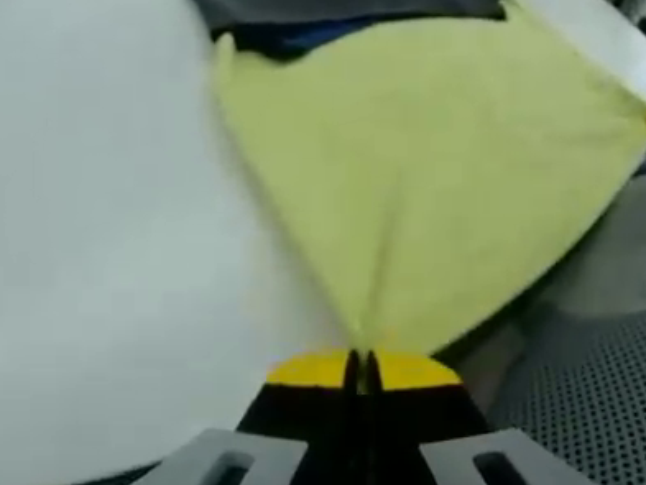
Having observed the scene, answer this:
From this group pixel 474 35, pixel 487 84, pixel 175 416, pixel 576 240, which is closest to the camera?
pixel 175 416

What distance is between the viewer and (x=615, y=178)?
0.187 metres

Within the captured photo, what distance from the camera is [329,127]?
192 mm

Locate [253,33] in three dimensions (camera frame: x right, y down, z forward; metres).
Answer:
(-0.053, -0.147, 0.215)

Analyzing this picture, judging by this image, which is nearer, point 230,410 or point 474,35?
point 230,410

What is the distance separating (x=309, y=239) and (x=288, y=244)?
13 millimetres

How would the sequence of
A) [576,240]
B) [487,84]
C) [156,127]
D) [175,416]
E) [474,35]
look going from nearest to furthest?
1. [175,416]
2. [576,240]
3. [156,127]
4. [487,84]
5. [474,35]

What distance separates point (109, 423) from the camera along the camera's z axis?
0.134 m

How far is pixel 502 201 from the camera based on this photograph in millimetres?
176

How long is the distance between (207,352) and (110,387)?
5.8cm

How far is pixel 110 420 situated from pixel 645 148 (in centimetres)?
42.7

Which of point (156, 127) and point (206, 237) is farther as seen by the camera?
point (156, 127)

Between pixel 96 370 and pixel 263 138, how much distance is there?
6.13 inches

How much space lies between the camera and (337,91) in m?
0.204

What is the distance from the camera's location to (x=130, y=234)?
0.169m

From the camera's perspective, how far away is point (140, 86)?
20.5cm

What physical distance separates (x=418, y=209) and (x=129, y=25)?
289 mm

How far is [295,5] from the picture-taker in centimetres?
23.2

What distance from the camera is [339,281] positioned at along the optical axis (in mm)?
157

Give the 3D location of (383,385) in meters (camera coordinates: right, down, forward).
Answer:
(0.016, 0.041, 0.092)

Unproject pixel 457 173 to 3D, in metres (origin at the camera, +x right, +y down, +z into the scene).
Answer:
(0.075, -0.038, 0.183)

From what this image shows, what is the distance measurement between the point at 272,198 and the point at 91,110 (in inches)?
6.17

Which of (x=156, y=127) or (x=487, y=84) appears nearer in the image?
(x=156, y=127)
